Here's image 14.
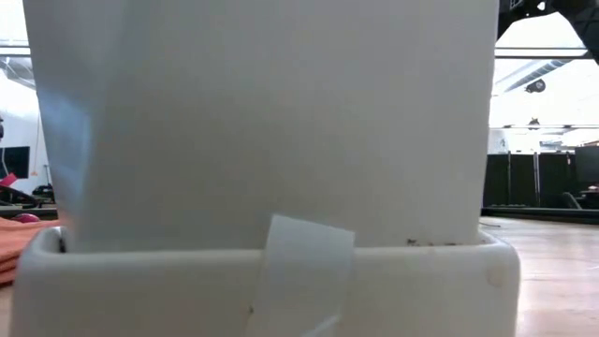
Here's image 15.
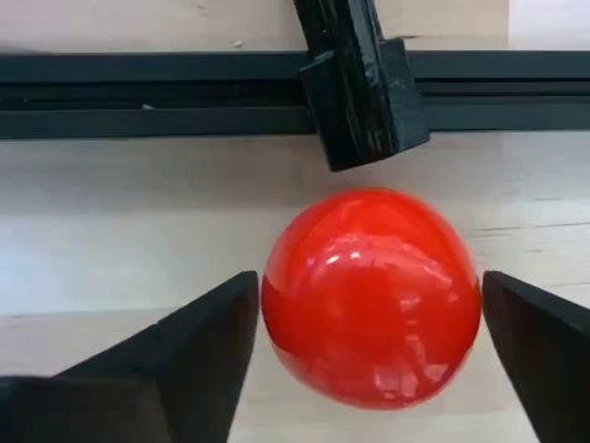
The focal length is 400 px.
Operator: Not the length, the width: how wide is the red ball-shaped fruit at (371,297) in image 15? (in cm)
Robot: 5 cm.
